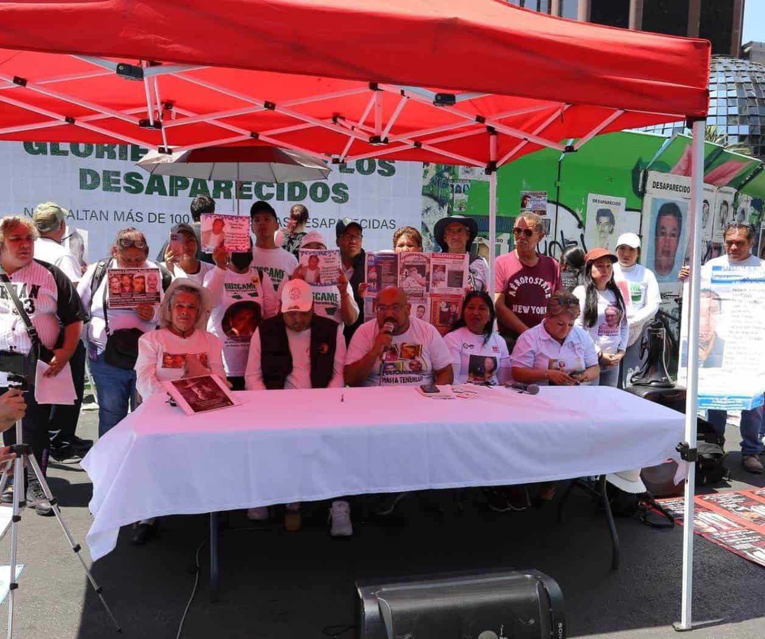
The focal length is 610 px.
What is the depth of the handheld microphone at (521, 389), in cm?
344.9
